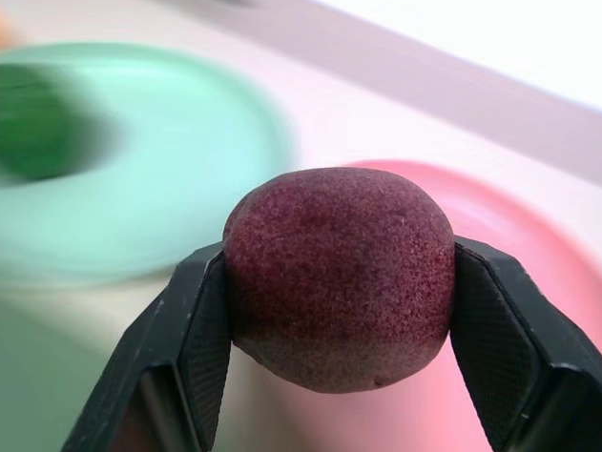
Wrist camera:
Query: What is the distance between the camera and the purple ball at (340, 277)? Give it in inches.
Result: 3.0 in
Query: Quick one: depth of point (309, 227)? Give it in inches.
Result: 3.1 in
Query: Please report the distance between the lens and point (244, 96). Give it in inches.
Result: 10.7 in
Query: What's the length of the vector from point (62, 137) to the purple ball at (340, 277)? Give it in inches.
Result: 6.7 in
